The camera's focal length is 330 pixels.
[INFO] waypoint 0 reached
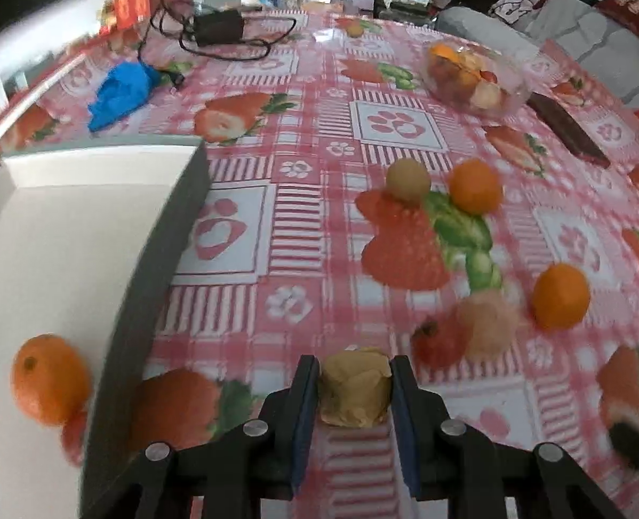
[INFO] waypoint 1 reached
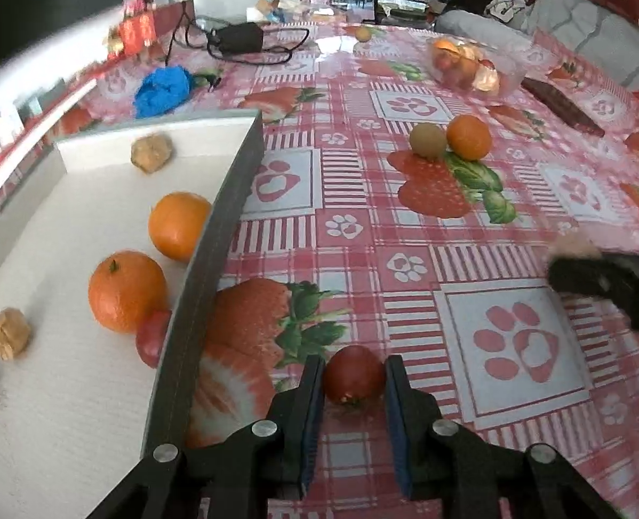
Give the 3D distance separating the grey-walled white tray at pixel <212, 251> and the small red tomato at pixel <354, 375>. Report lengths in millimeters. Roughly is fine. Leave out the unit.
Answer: 81
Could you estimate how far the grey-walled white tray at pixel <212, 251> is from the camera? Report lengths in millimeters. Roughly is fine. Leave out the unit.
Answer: 140
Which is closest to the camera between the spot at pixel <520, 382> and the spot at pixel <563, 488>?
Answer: spot at pixel <563, 488>
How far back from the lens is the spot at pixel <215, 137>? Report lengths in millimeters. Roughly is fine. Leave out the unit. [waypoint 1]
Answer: 215
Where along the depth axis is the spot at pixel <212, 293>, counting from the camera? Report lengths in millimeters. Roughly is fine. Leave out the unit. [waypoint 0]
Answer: 146
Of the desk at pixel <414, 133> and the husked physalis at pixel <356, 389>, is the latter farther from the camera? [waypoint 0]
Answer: Nope.
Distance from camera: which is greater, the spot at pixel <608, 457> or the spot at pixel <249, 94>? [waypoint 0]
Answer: spot at pixel <249, 94>
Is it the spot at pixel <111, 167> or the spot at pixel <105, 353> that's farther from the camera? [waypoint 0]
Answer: spot at pixel <111, 167>
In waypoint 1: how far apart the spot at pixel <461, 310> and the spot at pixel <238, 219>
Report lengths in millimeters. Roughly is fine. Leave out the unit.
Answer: 126
